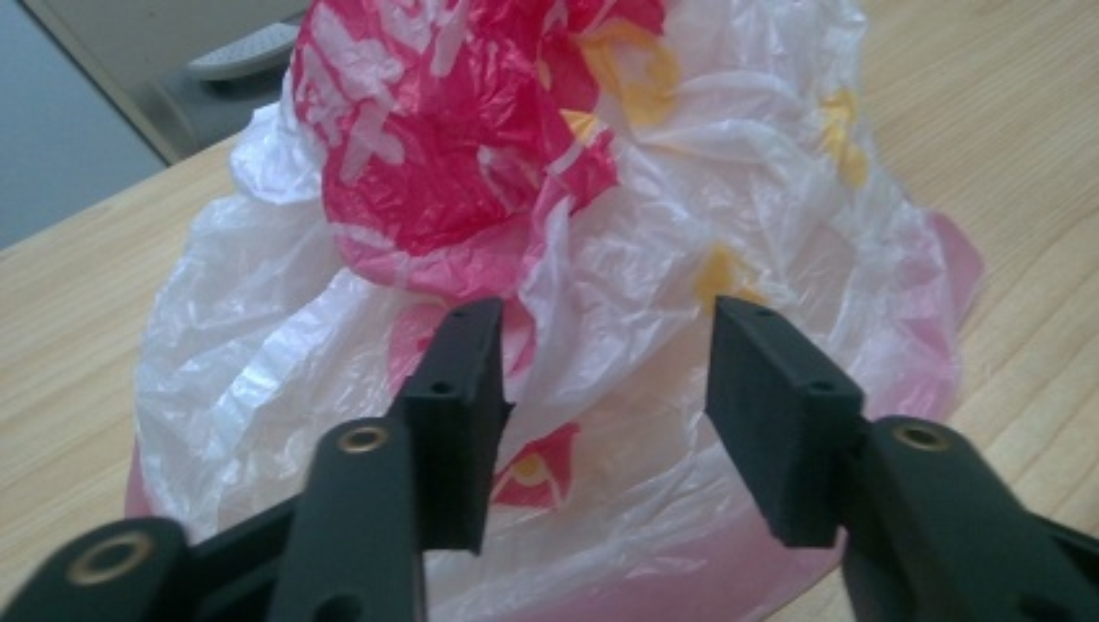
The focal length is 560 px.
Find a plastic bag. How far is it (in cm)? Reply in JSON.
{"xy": [597, 161], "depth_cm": 12.3}
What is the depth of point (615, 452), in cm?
13.6
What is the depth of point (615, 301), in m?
0.117
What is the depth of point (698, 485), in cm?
14.3
